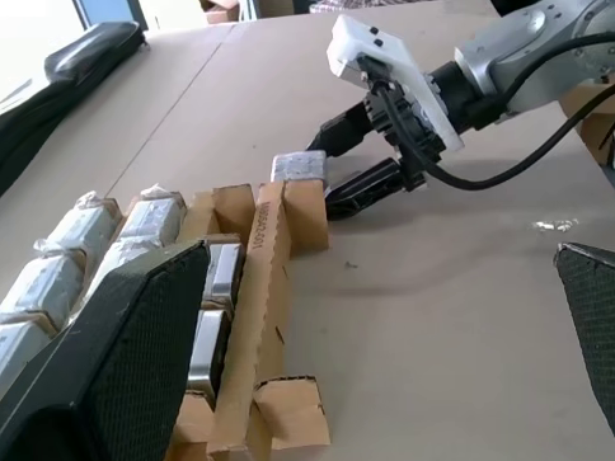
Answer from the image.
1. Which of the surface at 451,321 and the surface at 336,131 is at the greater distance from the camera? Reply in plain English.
The surface at 336,131 is further away.
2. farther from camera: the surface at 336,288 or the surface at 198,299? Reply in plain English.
That would be the surface at 336,288.
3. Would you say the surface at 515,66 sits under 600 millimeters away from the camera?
Yes
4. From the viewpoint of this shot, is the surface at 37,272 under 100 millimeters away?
No
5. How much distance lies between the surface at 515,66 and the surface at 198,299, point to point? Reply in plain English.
Roughly 256 millimeters.
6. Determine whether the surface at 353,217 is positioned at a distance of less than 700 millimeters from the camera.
Yes
